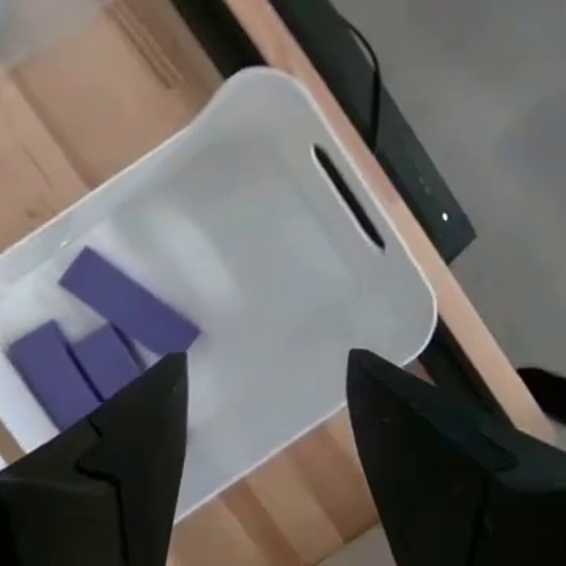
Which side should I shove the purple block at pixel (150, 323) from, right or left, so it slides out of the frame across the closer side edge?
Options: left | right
right

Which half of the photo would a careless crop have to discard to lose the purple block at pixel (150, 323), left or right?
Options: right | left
left

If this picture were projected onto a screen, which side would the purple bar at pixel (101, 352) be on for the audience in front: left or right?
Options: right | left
left

